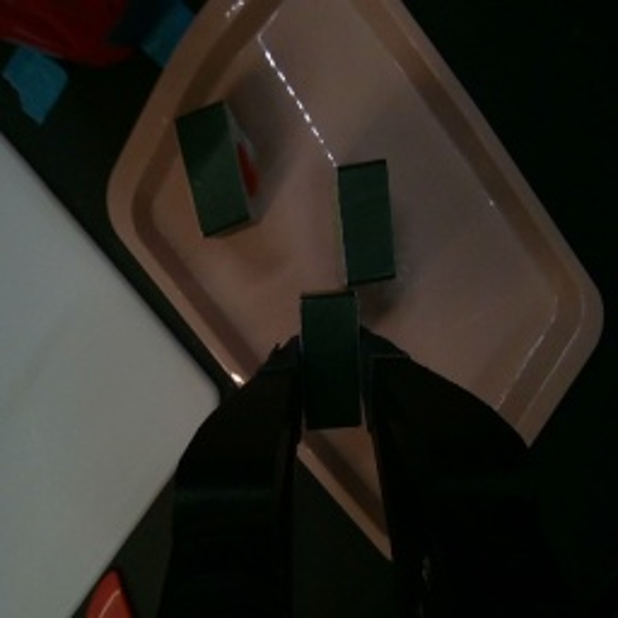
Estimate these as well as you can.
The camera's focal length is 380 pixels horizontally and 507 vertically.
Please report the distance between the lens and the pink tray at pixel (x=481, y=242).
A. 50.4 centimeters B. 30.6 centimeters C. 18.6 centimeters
C
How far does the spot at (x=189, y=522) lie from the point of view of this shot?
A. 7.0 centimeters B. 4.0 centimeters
A
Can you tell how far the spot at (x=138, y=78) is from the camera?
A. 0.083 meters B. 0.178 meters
B
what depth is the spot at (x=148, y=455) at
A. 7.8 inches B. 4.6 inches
A
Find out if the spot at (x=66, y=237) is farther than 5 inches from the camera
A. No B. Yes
B
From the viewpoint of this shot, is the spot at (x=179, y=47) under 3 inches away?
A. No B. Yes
A
